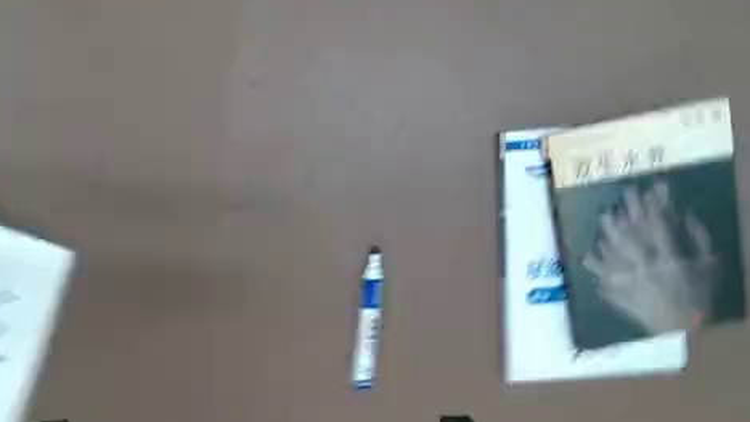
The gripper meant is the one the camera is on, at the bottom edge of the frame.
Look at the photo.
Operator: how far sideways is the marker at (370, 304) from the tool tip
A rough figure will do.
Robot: Estimate: 3 inches right.
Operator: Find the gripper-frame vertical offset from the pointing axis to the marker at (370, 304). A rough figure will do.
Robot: Shift 4 inches down.
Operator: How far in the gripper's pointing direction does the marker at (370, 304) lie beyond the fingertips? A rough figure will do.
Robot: Something like 17 inches.
